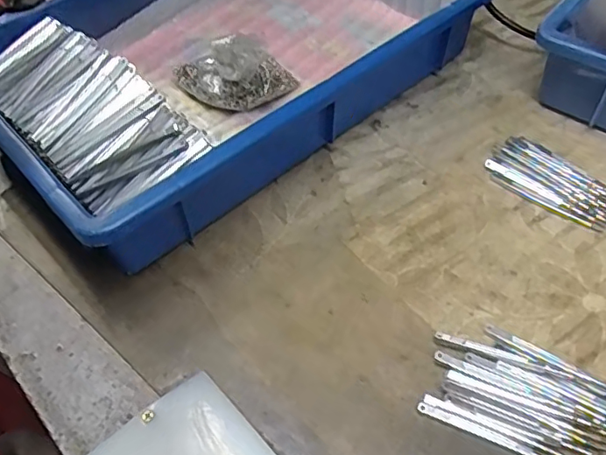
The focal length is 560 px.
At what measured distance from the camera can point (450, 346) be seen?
1.206 feet

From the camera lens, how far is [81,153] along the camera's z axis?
397mm

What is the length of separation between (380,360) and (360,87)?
21.8cm

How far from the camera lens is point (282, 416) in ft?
1.14

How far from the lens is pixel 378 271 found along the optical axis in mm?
411

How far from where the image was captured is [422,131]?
49.7 centimetres

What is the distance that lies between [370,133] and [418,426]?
10.15 inches

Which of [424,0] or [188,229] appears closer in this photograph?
[188,229]

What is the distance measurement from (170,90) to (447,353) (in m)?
0.34

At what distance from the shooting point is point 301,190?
46.2 cm

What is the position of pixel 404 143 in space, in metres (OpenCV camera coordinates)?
(0.088, -0.073, 0.490)

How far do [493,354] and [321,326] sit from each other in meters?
0.11

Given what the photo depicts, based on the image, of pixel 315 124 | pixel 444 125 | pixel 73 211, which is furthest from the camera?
pixel 444 125

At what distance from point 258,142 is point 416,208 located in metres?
0.14

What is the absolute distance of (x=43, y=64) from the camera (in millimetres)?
449

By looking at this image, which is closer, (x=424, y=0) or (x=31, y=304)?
(x=31, y=304)

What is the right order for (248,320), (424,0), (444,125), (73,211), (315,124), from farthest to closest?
(424,0) > (444,125) > (315,124) > (248,320) > (73,211)

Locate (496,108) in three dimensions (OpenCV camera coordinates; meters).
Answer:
(0.174, -0.107, 0.509)

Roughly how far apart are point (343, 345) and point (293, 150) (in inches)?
6.33

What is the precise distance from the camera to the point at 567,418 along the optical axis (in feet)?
1.09

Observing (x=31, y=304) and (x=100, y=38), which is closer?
(x=31, y=304)

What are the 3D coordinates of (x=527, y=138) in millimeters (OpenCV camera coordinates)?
(192, -76, 483)

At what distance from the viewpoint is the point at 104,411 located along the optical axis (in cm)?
35.1
